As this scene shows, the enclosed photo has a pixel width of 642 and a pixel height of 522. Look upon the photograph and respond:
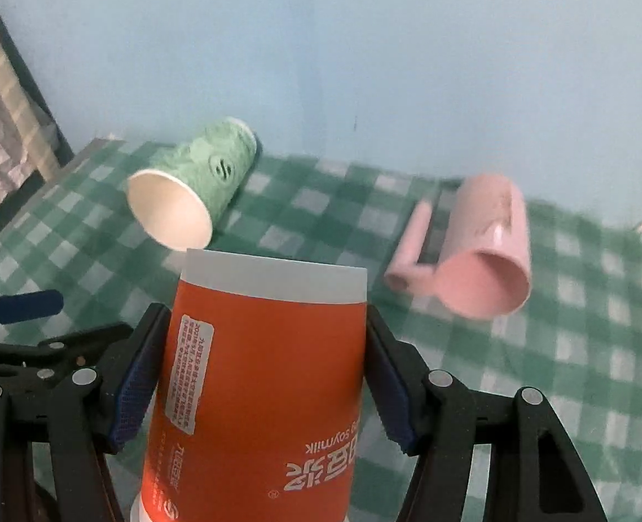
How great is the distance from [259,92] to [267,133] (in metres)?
0.052

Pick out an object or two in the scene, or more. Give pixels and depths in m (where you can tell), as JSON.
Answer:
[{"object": "orange paper cup", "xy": [258, 413], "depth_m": 0.078}, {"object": "pink mug", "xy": [478, 253]}]

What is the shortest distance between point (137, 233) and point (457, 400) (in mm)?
321

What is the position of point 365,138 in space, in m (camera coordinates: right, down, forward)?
(0.049, -0.125, 0.335)

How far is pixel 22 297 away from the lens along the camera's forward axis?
0.520 feet

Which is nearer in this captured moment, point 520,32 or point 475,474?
point 475,474

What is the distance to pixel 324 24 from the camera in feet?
0.817

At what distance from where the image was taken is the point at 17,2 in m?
0.245

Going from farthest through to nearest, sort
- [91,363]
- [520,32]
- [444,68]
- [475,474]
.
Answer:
1. [444,68]
2. [520,32]
3. [475,474]
4. [91,363]

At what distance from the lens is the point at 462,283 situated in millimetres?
258

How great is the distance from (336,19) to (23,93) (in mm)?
524

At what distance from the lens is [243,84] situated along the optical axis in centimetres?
31.9

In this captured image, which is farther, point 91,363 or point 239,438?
point 91,363

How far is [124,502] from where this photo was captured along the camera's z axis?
0.157 metres

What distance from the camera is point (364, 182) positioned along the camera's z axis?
34.6 centimetres

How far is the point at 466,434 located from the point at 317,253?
23.3 centimetres

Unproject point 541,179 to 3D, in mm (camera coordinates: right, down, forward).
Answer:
(239, -76, 300)

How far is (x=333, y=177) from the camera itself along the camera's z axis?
35.2 centimetres
